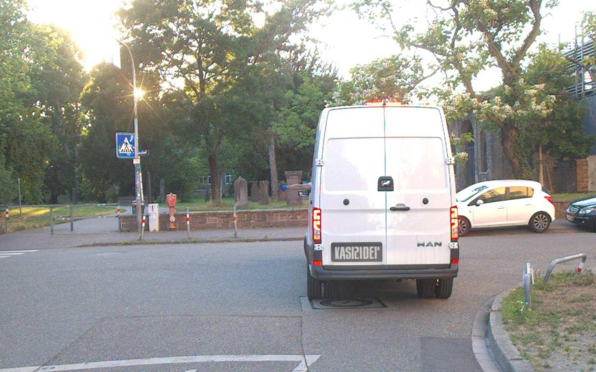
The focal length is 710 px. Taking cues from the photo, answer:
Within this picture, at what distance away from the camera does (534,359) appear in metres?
6.14

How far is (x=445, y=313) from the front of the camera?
29.5 ft

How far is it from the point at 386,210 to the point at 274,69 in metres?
40.2

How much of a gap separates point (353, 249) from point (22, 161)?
31.8 m

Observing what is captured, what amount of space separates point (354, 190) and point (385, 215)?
1.64 ft

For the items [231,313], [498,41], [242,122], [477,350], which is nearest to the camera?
[477,350]

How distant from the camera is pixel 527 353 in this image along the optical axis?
6.31 meters

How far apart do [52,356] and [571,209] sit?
18.7 m

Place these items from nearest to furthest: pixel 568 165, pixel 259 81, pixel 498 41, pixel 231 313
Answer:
pixel 231 313 → pixel 498 41 → pixel 568 165 → pixel 259 81

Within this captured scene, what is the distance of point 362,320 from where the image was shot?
8478 mm

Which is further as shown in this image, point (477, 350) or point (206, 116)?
point (206, 116)

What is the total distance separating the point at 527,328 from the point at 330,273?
257cm

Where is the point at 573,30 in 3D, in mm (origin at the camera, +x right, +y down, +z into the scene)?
(9664, -5204, 24959)

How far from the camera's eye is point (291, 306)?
9.52 meters

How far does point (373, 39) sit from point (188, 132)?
19.2 metres

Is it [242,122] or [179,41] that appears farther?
[242,122]

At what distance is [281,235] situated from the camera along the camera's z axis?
22781 millimetres

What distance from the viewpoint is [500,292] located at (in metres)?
10.6

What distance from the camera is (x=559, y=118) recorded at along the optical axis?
110 feet

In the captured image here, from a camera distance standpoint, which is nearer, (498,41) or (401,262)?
(401,262)

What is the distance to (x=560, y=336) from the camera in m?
6.78

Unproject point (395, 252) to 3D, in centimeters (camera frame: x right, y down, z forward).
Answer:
(123, 80, 901)

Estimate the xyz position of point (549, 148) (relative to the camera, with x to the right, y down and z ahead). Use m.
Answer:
(12.90, -1.83, 36.50)
